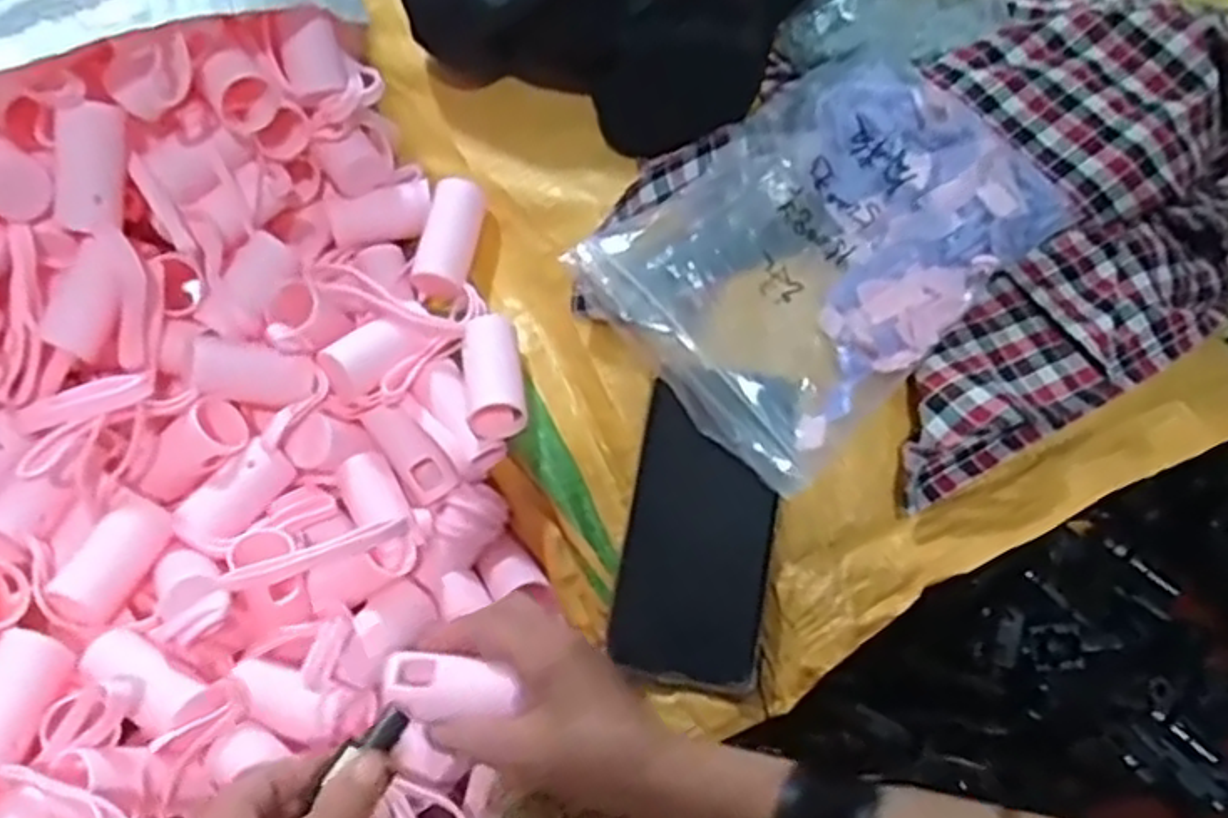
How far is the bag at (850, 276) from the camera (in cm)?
49.4
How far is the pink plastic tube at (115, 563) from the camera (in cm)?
45.3
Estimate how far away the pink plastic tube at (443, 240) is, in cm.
54.8
